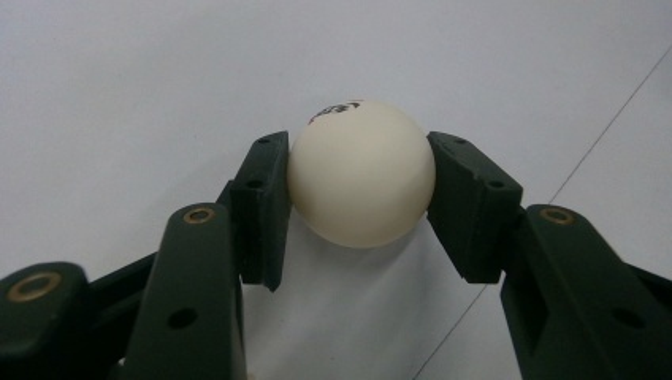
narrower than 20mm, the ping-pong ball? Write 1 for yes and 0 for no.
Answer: 0
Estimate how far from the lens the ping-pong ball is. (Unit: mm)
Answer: 84mm
